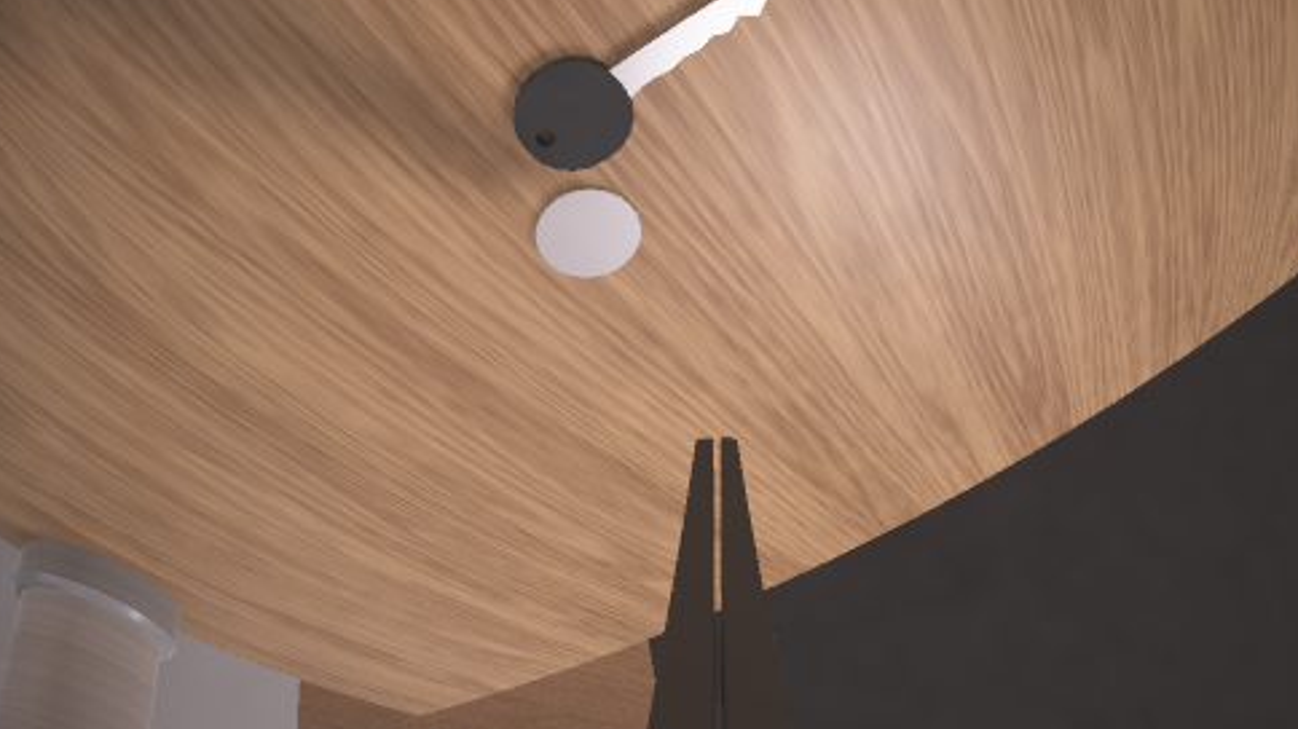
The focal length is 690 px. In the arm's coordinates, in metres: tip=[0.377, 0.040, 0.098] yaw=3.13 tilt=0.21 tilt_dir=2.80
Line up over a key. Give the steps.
Key: at (604, 92)
Going straight down, the gripper lands at: (668, 263)
Offset right in the picture ≈ -0.012 m
Offset up in the picture ≈ 0.048 m
Picture right, in the arm's axes = (cos(yaw), sin(yaw)) = (cos(3.13), sin(3.13)) = (-1.000, 0.012)
Picture up, in the arm's axes = (-sin(yaw), cos(yaw)) = (-0.012, -1.000)
Move = offset right × picture right + offset up × picture up = -0.012 × (-1.000, 0.012) + 0.048 × (-0.012, -1.000) = (0.011, -0.048) m
New position = tip + move = (0.377, 0.040) + (0.011, -0.048) = (0.388, -0.008) m
Length of the move = √(0.011² + (-0.048)²) = 0.049 m
Lined up before moving (within 0.02 m)? 0.049 ≥ 0.02, so no
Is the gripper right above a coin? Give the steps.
Coin: at (588, 231)
Going straight down, the gripper lands at: (668, 263)
Offset right in the picture ≈ -0.018 m
Offset up in the picture ≈ 0.014 m
Picture right, in the arm's axes = (cos(yaw), sin(yaw)) = (cos(3.13), sin(3.13)) = (-1.000, 0.012)
Picture up, in the arm's axes = (-sin(yaw), cos(yaw)) = (-0.012, -1.000)
Move = offset right × picture right + offset up × picture up = -0.018 × (-1.000, 0.012) + 0.014 × (-0.012, -1.000) = (0.018, -0.014) m
New position = tip + move = (0.377, 0.040) + (0.018, -0.014) = (0.395, 0.026) m
Length of the move = √(0.018² + (-0.014)²) = 0.023 m
Lined up (within 0.02 m)? 0.023 ≥ 0.02, so no
